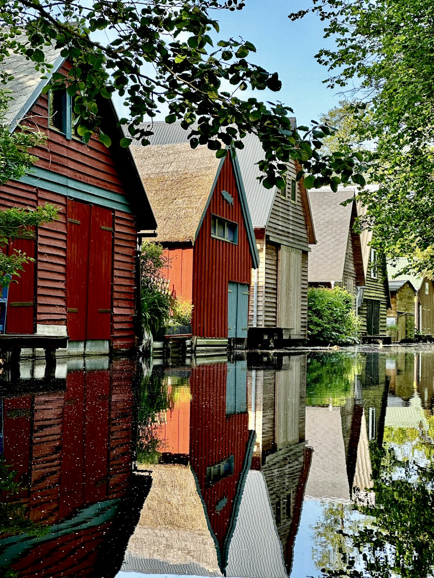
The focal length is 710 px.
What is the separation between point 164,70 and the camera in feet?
16.3

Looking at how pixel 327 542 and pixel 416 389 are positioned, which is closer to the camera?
pixel 327 542

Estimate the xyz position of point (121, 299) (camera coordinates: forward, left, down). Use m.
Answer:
(19.25, 2.61, 0.30)

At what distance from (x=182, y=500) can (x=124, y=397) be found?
472cm

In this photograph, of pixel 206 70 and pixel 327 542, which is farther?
pixel 206 70

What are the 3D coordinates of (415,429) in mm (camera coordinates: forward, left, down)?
(6410, -1808, 1277)

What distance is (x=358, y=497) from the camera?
381 centimetres

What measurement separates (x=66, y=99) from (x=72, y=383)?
9014mm

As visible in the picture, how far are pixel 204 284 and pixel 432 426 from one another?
58.2ft

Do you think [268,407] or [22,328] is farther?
[22,328]

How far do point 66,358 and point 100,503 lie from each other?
13069 millimetres

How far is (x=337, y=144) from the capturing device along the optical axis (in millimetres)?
48344

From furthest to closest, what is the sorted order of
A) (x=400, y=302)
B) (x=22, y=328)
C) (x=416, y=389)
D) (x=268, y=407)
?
1. (x=400, y=302)
2. (x=22, y=328)
3. (x=416, y=389)
4. (x=268, y=407)

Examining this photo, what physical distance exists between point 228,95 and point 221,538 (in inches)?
112

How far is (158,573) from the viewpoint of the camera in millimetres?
2586

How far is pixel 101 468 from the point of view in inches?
172

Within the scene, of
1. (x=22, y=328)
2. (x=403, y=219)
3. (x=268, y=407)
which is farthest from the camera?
(x=403, y=219)

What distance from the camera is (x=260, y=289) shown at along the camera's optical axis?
29250 mm

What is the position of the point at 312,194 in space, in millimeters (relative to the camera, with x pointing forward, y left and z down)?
(41625, -5620, -5581)

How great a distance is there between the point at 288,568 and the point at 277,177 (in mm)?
2584

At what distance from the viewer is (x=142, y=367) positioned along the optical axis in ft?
47.3

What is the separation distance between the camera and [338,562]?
273cm

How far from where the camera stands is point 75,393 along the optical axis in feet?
27.6
